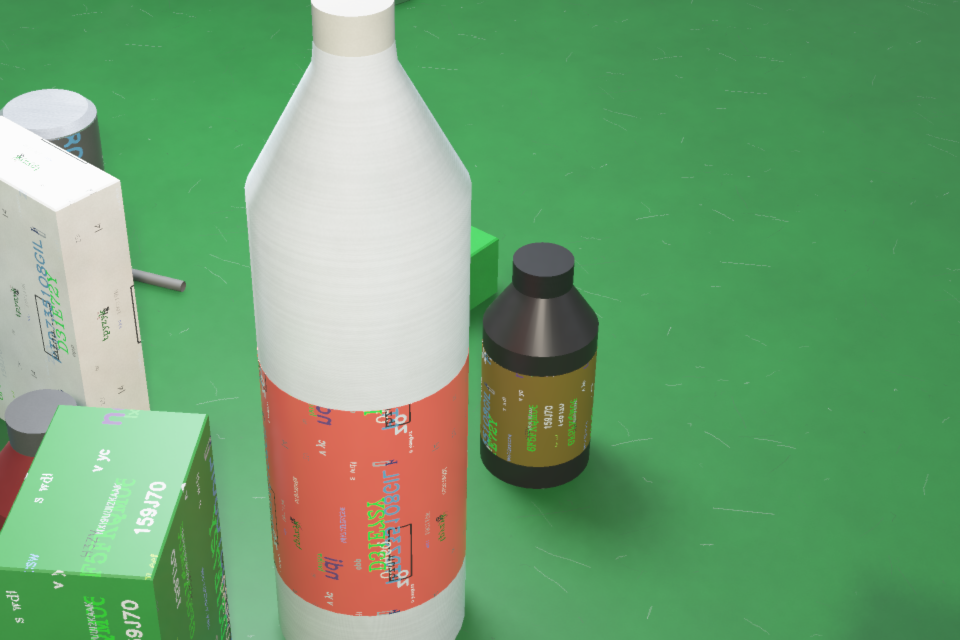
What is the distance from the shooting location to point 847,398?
909 millimetres

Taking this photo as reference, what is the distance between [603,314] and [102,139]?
0.387m

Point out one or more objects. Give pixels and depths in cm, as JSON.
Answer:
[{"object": "box", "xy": [65, 279], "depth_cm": 76.3}]

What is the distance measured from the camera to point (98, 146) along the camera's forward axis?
896mm

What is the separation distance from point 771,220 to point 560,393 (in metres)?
0.305

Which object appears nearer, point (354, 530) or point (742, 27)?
point (354, 530)

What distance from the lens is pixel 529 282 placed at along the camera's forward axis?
2.582 feet

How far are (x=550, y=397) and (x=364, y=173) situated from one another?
24.2 centimetres

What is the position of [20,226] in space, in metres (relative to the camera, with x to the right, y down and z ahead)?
(-0.215, -0.044, 0.769)

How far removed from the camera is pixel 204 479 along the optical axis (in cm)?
63.9

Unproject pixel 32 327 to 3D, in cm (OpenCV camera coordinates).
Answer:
(-22.0, 0.4, 80.8)

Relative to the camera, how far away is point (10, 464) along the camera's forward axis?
0.698 metres

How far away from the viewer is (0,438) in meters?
0.869

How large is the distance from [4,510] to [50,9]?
690 millimetres

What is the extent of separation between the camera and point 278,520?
71.0 cm

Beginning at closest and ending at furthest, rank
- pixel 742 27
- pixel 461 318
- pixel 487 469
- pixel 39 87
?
pixel 461 318, pixel 487 469, pixel 39 87, pixel 742 27

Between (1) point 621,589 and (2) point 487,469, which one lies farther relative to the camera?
(2) point 487,469

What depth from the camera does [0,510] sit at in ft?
2.291
